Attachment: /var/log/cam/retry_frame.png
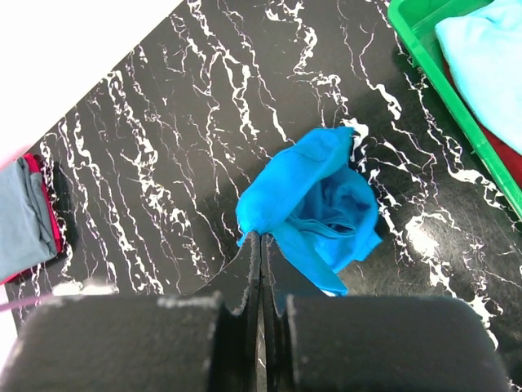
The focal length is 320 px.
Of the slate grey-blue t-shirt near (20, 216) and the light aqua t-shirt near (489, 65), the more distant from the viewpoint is the slate grey-blue t-shirt.
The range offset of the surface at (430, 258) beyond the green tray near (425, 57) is 52 millimeters.
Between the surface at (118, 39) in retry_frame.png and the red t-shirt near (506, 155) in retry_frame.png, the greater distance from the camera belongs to the surface at (118, 39) in retry_frame.png.
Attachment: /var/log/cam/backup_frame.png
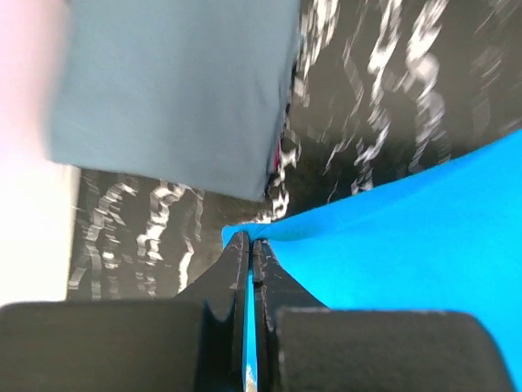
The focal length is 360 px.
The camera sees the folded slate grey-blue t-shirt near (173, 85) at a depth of 358 millimeters.
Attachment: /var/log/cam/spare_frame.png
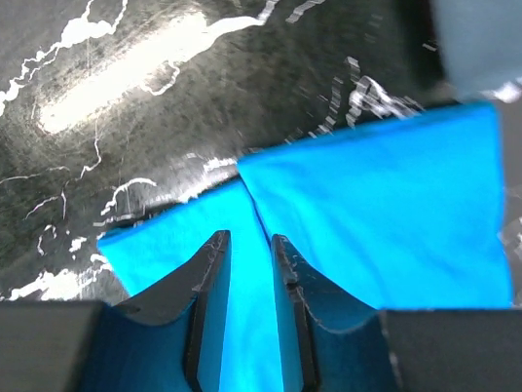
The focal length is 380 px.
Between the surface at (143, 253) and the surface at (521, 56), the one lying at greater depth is the surface at (143, 253).
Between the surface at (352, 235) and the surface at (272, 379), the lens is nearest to the surface at (352, 235).
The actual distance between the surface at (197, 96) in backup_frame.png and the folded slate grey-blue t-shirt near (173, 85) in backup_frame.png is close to 28 millimeters.
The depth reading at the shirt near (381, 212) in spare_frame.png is 214 millimeters.
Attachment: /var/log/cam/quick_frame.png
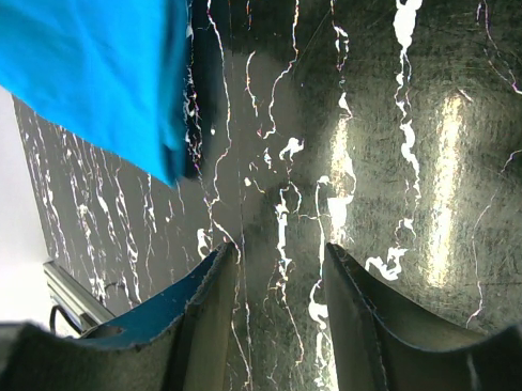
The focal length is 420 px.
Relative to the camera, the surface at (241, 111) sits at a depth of 284 millimeters.
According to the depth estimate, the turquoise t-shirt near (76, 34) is 327 millimeters from the camera.
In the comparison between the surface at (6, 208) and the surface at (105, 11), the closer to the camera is the surface at (105, 11).
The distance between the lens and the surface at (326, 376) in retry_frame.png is 29 millimeters.
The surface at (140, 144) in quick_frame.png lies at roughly 339 millimeters from the camera.
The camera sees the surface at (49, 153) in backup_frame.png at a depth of 383 millimeters.
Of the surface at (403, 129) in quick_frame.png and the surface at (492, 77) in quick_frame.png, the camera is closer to the surface at (492, 77) in quick_frame.png.
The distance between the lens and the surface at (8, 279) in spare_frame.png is 246 millimeters.
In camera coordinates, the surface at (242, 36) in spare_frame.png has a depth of 188 millimeters.
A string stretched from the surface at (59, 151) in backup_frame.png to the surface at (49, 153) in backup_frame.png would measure 17 millimeters.
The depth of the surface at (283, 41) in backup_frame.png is 343 millimeters.
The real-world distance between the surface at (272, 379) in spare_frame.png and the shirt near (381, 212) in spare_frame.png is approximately 140 millimeters.
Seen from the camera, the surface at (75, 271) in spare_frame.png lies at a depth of 242 millimeters.
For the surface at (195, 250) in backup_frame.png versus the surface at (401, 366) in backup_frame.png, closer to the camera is the surface at (401, 366) in backup_frame.png.
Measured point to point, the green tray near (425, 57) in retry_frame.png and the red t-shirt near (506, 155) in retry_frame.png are 128 millimeters apart.
